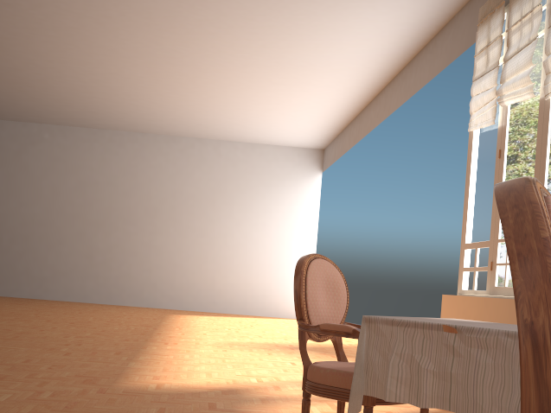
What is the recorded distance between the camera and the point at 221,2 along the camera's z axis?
9128 millimetres

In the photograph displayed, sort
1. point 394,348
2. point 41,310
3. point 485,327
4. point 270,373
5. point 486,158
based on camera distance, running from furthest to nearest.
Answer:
point 41,310, point 486,158, point 270,373, point 394,348, point 485,327

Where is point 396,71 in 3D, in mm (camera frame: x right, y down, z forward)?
(1755, -1957, 11404)

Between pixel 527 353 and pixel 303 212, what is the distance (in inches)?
676

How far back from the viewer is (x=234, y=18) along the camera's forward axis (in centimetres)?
966

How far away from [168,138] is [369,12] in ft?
30.8

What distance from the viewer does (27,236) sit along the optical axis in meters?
17.3

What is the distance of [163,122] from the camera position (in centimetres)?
1634

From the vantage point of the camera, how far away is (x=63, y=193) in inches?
686

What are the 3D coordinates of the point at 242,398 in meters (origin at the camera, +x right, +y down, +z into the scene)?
(-0.22, 1.27, 4.97)

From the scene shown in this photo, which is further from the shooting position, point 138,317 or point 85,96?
point 85,96

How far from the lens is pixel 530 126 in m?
6.36

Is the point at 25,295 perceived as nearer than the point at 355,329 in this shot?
No

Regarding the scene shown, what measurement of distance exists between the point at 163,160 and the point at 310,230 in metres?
3.75

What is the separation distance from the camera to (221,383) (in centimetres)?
564

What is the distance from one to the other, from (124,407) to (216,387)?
47.5 inches

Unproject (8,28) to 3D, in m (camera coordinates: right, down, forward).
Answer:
(-3.70, -2.45, 10.71)

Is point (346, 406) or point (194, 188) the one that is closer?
point (346, 406)

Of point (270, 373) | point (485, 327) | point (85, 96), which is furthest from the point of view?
point (85, 96)

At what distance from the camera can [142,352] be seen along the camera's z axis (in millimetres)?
7419

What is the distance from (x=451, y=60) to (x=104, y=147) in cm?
1050

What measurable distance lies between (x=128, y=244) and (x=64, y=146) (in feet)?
8.79

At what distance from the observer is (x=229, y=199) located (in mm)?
17795
